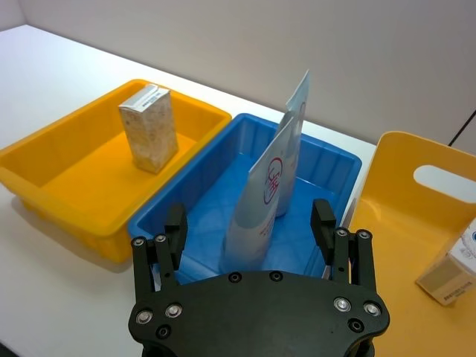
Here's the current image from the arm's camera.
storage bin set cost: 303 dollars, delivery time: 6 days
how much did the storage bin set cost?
the storage bin set cost 303 dollars.
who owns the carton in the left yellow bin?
i can't tell who owns it from the photo.
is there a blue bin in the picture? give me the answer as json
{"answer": "yes"}
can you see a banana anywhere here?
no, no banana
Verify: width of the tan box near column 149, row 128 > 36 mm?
Yes.
